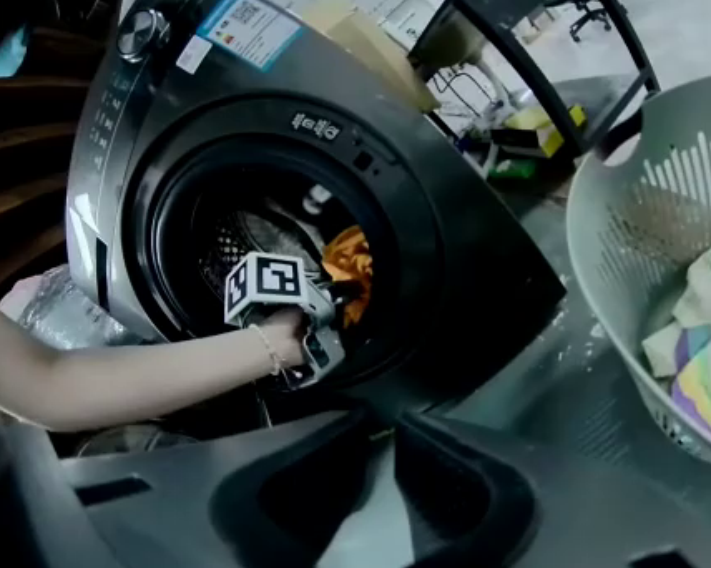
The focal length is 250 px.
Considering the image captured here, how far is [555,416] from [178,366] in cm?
54.0

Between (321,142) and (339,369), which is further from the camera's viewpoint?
(339,369)

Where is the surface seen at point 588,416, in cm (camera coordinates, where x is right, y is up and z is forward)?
(36.4, -21.3, 26.9)

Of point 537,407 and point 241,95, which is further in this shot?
point 537,407

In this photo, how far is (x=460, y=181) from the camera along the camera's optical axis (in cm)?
28.2

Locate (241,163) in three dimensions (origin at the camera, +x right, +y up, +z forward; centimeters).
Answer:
(-13.9, 14.4, 27.7)

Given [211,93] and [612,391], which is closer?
[211,93]

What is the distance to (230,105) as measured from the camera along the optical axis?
9.20 inches

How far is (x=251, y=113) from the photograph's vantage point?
242 mm

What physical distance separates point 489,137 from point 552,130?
1.213 feet

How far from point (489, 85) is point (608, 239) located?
3.335 ft

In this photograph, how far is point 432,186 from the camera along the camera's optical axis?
28.4 centimetres

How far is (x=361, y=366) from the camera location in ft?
1.530

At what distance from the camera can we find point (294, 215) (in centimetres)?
77.2

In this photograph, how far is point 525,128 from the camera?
0.565 metres

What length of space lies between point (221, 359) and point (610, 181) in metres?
0.449

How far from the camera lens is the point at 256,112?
0.241m

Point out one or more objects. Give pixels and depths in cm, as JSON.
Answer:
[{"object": "grey laundry basket", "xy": [600, 276], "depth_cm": 17.4}]
